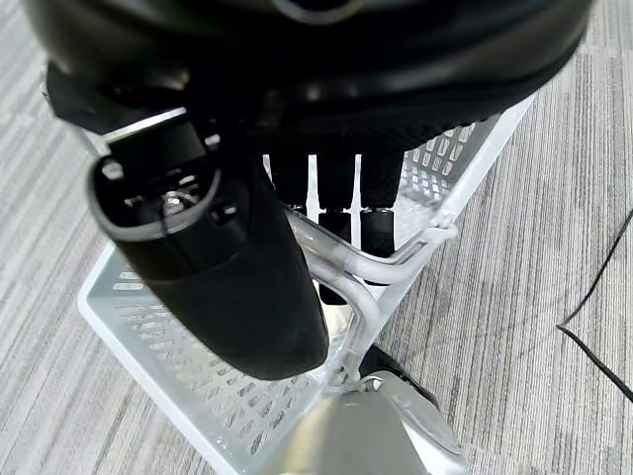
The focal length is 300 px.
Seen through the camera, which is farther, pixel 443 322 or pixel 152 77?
pixel 443 322

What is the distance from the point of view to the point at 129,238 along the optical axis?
0.051 metres

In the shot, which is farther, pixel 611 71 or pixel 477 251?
pixel 611 71

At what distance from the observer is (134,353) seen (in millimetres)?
264

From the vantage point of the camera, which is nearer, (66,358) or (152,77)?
(152,77)

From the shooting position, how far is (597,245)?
1.973 ft

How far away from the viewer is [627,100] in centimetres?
70.4

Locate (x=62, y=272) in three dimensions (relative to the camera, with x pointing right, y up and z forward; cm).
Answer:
(-62.7, -6.6, 74.5)

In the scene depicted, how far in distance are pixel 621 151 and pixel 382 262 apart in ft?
2.906

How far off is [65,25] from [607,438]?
2.565 ft

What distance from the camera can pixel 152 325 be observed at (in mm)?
304

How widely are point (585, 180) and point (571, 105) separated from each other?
0.208 m

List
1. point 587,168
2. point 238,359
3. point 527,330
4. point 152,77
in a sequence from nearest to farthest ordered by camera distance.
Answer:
1. point 152,77
2. point 238,359
3. point 527,330
4. point 587,168

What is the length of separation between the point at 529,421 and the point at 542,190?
1.520ft

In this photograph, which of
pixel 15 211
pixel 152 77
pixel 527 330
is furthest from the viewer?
pixel 15 211

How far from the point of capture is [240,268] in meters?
0.061

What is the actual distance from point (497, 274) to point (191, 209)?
67.7cm

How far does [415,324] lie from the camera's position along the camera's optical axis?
0.590m

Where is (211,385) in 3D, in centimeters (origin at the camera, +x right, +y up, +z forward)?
(-9.8, -13.1, 28.2)

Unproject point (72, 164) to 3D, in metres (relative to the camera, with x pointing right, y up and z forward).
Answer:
(-0.700, 0.234, 0.867)

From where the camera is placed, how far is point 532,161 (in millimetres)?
681

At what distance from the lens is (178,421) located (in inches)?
9.41

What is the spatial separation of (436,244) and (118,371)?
2.408 ft
